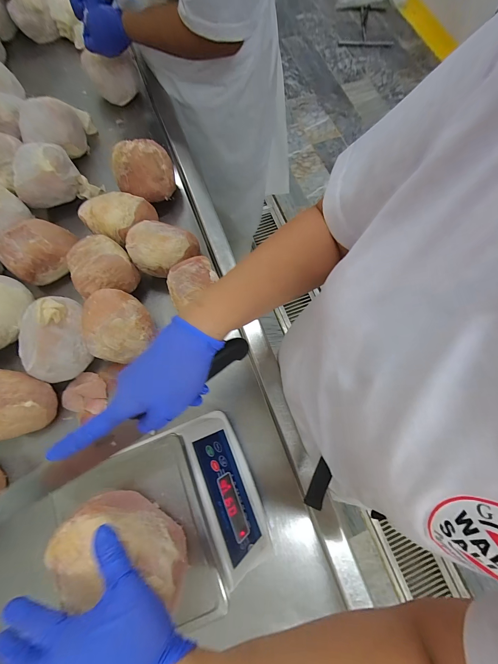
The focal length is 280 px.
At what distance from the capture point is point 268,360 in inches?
19.86

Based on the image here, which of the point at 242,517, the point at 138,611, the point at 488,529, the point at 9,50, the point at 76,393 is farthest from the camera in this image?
the point at 9,50

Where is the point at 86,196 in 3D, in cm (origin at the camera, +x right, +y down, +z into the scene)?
(-38.1, -31.6, 65.7)

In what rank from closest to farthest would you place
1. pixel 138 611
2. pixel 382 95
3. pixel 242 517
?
pixel 138 611
pixel 242 517
pixel 382 95

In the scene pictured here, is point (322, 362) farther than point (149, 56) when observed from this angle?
No

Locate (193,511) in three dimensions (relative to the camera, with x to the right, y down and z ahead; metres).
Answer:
(-0.068, 0.220, 0.345)

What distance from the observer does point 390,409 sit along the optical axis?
0.209m

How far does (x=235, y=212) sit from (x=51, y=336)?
0.793m

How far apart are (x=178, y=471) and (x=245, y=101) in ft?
2.710

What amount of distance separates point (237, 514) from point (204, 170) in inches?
34.78

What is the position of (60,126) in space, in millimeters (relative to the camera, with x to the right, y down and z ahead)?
(-434, -471, 645)

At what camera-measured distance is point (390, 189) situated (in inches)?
9.43

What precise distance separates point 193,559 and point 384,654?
199 millimetres

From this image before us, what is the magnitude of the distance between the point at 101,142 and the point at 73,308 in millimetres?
484

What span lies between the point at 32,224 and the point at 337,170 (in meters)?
0.586

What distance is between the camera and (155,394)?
0.829ft

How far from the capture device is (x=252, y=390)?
0.516 metres

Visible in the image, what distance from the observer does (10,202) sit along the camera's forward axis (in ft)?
1.909

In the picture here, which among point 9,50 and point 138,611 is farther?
point 9,50

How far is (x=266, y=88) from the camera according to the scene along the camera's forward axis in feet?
2.330

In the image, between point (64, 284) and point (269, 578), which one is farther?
point (64, 284)

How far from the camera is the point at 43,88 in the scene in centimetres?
89.5

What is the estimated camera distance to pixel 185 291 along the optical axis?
1.584 feet
